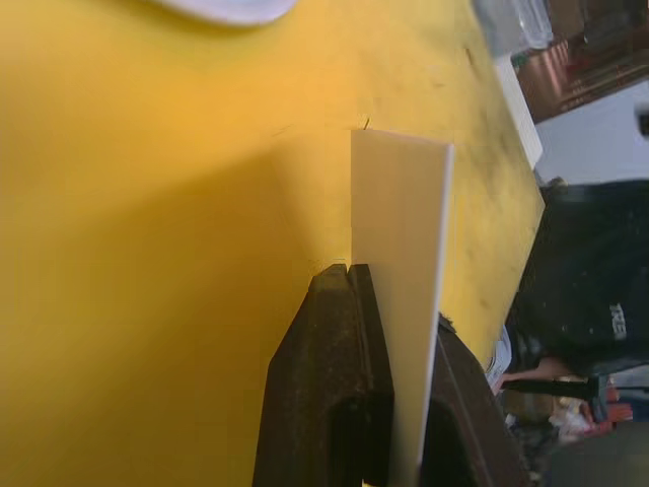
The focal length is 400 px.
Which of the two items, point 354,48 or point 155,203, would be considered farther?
point 354,48

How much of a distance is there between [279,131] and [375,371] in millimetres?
80

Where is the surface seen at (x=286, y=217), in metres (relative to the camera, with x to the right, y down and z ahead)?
(-0.011, -0.007, 0.111)

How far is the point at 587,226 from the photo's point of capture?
33.80 inches

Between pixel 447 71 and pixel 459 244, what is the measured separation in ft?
0.424

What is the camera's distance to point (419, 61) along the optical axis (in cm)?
23.3

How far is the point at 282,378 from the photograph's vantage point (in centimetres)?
6.1

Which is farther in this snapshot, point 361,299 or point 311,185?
point 311,185

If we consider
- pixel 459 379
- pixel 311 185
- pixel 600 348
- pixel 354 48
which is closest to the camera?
pixel 459 379

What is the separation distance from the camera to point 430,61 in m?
0.246

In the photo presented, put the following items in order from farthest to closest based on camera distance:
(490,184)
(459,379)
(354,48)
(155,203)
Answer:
(490,184), (354,48), (155,203), (459,379)

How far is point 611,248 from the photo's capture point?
0.827m

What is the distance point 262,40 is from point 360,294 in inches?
3.48

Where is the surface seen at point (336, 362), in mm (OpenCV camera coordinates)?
(2, 18, 61)

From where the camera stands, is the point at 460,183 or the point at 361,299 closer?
the point at 361,299

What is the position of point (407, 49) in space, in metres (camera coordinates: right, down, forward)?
(0.046, -0.108, 0.221)

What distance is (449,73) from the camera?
271 millimetres

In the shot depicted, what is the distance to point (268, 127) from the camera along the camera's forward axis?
11.4 cm

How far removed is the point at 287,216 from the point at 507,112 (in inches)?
15.97

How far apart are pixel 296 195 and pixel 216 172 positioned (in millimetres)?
27

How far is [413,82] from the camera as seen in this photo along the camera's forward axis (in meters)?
0.217

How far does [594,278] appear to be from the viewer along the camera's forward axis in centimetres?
84.3

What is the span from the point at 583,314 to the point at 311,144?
93.3cm
